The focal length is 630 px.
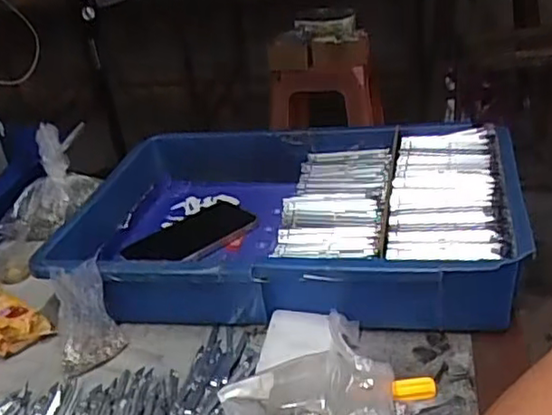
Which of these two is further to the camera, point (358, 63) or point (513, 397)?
point (358, 63)

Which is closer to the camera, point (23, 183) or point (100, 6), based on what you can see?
point (23, 183)

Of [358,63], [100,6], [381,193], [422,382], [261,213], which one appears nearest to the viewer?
[422,382]

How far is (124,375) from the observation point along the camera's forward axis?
53.4 centimetres

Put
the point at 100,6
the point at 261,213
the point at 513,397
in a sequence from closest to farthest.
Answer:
the point at 513,397, the point at 261,213, the point at 100,6

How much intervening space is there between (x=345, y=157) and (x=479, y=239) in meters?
0.219

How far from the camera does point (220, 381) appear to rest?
1.594 ft

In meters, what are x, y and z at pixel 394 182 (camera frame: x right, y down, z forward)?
(0.111, -0.023, 0.588)

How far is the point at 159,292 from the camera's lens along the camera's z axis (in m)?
0.540

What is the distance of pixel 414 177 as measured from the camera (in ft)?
1.964

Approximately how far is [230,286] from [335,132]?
26.4 cm

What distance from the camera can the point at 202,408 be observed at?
1.509 feet

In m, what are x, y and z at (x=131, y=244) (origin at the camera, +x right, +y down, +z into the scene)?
(-0.155, 0.040, 0.683)

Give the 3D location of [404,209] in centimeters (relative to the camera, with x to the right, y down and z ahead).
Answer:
(11.5, 0.2, 56.3)

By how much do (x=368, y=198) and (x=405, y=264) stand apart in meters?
0.135

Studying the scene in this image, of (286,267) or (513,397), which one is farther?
(286,267)

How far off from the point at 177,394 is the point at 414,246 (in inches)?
8.80

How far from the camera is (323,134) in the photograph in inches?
28.25

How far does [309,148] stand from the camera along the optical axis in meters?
0.727

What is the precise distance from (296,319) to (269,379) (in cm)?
13.0

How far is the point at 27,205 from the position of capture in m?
0.726

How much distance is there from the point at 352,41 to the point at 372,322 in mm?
1143

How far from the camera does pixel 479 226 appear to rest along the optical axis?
52.8 centimetres
